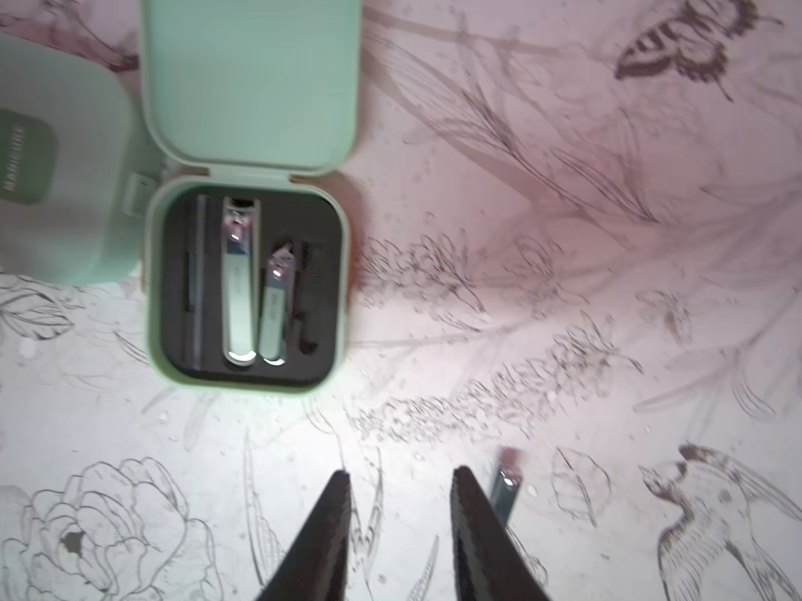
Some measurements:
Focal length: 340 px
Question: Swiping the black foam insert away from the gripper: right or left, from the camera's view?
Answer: left

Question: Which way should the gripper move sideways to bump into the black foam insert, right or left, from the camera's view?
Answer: left

